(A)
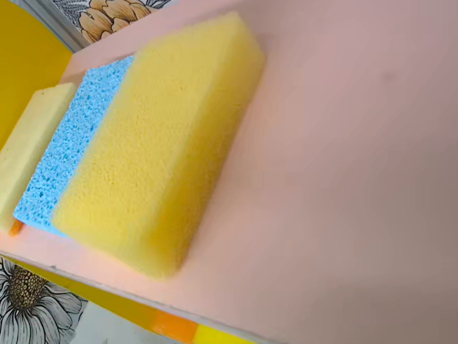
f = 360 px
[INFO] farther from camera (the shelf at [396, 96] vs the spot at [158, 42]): The spot at [158, 42].
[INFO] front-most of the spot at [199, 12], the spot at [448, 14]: The spot at [448, 14].
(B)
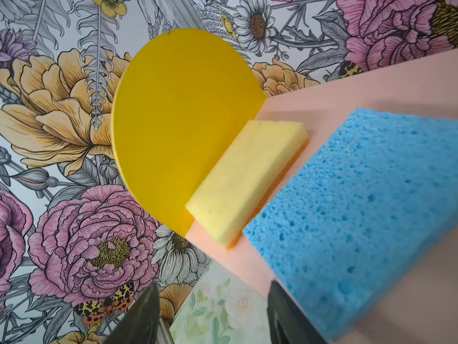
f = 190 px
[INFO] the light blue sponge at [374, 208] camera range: 10.2 cm.
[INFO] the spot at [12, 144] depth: 36.3 cm.
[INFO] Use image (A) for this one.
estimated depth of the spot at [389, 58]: 14.9 cm.
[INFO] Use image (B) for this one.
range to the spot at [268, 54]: 49.8 cm.
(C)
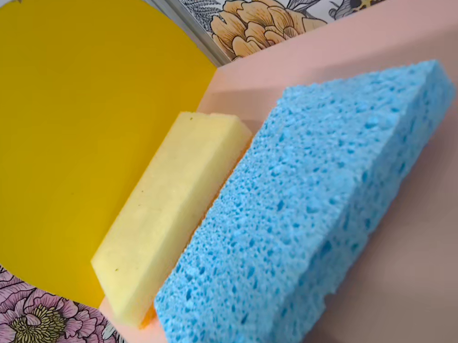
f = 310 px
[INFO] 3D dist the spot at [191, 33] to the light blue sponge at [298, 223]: 59.8 cm.
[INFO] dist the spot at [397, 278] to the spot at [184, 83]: 19.7 cm.
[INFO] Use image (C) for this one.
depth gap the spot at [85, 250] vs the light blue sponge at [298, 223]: 10.2 cm.
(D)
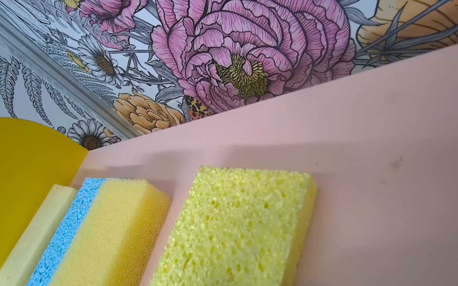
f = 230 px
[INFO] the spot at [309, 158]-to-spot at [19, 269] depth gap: 7.9 cm.
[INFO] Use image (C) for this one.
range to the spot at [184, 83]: 24.5 cm.
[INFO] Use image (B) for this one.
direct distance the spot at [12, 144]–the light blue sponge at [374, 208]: 58.6 cm.
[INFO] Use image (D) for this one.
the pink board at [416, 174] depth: 10.0 cm.
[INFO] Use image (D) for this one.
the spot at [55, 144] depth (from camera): 30.9 cm.
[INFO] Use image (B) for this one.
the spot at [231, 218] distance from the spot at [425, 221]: 10.4 cm.
